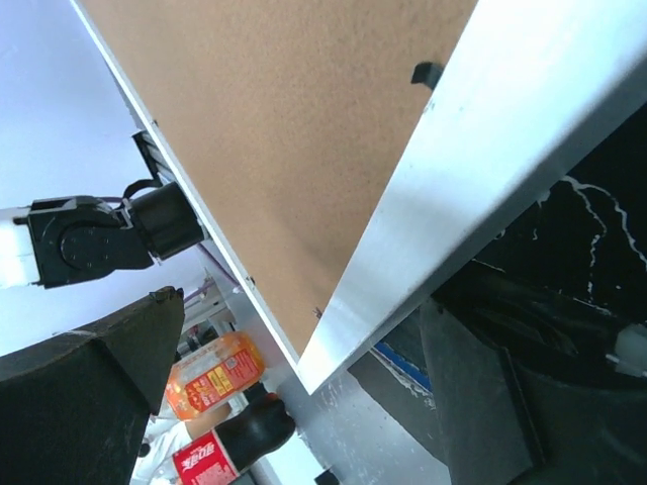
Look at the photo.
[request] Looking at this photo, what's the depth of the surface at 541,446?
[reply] I'd say 7.0 cm.
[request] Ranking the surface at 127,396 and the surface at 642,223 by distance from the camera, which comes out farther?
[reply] The surface at 127,396.
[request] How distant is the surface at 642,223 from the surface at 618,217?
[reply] About 0.4 cm, straight-line.
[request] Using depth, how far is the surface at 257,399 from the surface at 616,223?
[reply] About 75.1 cm apart.
